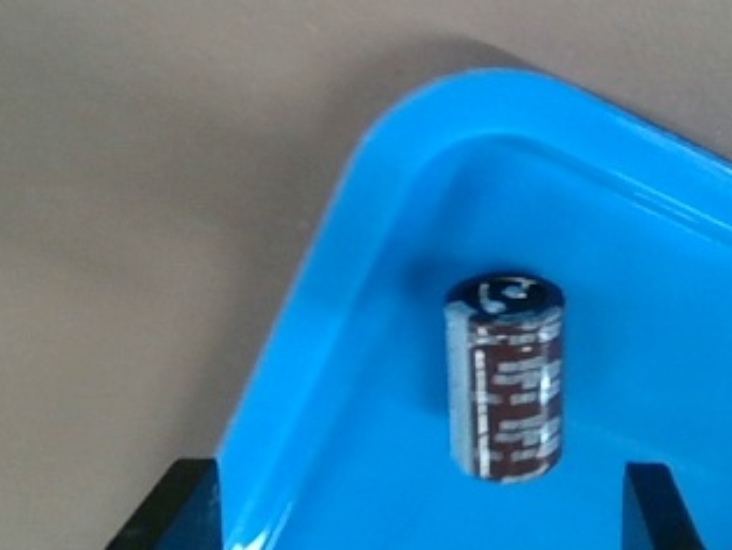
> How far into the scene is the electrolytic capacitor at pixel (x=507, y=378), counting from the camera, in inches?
8.6 in
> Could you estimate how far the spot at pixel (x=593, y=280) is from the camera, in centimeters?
23.5 cm
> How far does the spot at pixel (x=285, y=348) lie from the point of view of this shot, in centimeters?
22.3 cm
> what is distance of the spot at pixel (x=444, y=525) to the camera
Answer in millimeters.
275 mm
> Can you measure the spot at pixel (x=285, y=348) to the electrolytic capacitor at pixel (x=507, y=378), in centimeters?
5.3 cm
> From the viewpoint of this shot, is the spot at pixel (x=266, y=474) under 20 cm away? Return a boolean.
false
